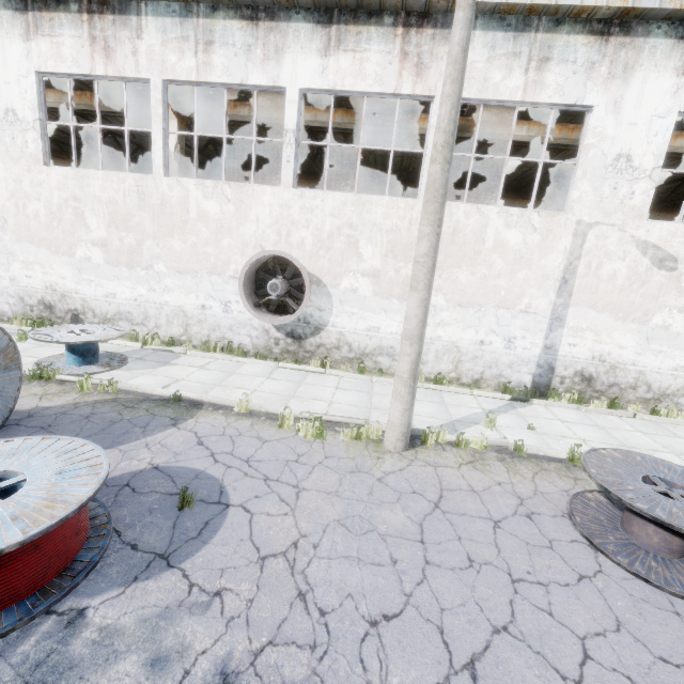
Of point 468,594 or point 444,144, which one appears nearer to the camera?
point 468,594

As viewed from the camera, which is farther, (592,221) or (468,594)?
(592,221)

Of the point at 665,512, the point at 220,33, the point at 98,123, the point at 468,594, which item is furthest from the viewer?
the point at 98,123

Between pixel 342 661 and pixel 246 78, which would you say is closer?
pixel 342 661

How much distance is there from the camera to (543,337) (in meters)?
10.2

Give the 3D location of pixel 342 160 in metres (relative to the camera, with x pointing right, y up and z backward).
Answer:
(0.04, 12.42, -23.45)

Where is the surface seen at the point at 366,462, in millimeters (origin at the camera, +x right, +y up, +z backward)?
(437, -2184, -6211)

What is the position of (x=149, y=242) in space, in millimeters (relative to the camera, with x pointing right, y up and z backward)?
(-6258, 3241, -11094)

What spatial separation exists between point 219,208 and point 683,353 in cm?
1435

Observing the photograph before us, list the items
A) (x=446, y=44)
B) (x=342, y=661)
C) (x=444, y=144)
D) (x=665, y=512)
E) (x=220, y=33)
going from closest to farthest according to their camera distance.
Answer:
1. (x=342, y=661)
2. (x=665, y=512)
3. (x=444, y=144)
4. (x=446, y=44)
5. (x=220, y=33)

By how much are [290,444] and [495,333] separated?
23.6 ft

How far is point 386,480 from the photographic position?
5.75 metres

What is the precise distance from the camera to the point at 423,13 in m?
8.83

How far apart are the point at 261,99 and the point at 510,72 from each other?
435 inches

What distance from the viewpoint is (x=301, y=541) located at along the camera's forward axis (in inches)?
171

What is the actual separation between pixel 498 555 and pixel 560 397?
289 inches

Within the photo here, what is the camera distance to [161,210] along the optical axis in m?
10.8

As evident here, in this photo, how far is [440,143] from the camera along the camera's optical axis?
5445mm

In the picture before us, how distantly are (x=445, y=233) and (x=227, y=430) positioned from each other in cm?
786

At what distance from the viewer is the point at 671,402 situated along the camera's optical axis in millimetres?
10203

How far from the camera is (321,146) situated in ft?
69.1

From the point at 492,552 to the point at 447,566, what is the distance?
75 cm

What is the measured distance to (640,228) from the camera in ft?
30.5
